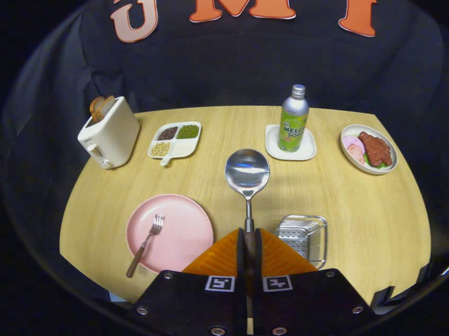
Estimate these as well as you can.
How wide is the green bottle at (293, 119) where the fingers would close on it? ~56 millimeters
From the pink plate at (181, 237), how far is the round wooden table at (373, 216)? ~424 millimeters
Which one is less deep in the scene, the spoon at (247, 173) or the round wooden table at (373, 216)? the spoon
